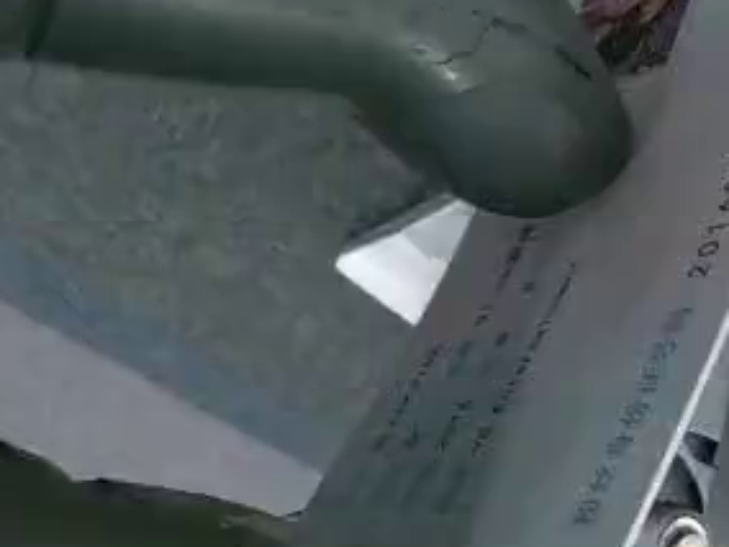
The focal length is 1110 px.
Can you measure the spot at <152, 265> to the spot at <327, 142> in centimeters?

About 37 centimeters.

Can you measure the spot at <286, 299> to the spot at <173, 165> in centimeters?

About 32 centimeters.

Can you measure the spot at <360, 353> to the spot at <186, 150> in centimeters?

About 52 centimeters.

